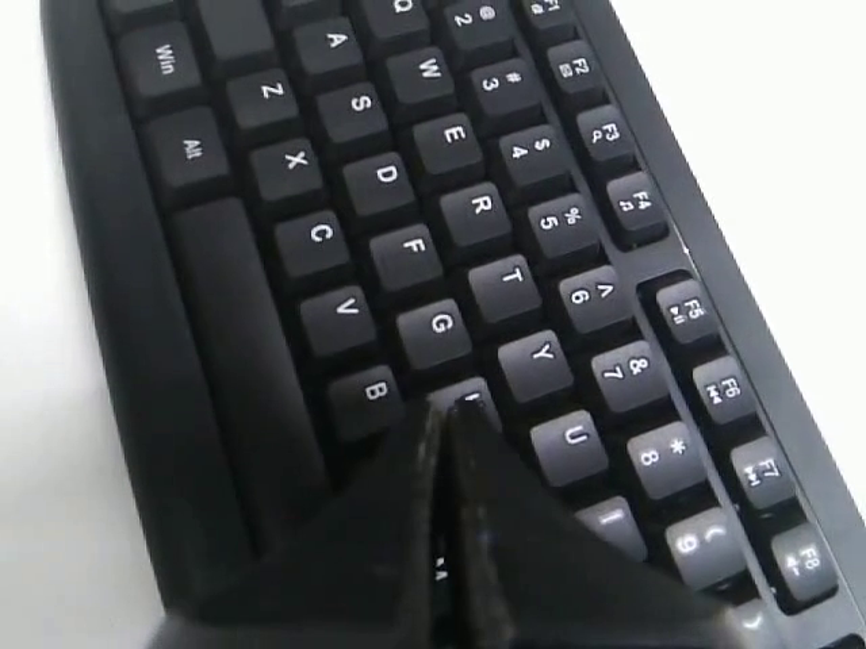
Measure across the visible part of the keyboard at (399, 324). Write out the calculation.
True span ≈ 15.3 cm
Opposite edges: (98, 324), (765, 324)
Apparent span = 765 - 98 = 667 px
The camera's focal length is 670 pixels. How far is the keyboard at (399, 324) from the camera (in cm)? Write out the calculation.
Distance = focal length * true span / apparent span = 670 * 15.3 / 667 = 15.4 cm
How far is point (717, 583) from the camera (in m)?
0.14
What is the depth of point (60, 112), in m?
0.16
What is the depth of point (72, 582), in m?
0.14
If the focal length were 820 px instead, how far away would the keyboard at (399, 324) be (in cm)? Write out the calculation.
Distance = focal length * true span / apparent span = 820 * 15.3 / 667 = 18.8 cm
